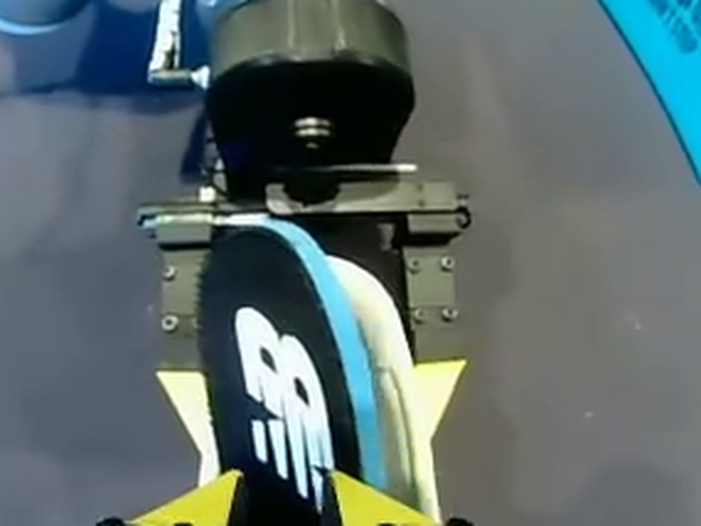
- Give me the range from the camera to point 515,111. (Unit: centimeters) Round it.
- about 31 cm
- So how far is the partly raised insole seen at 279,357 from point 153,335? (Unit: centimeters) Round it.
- about 15 cm
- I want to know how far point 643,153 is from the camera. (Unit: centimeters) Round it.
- about 31 cm
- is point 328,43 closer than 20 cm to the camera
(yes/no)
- yes
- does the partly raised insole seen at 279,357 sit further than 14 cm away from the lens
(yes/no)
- no
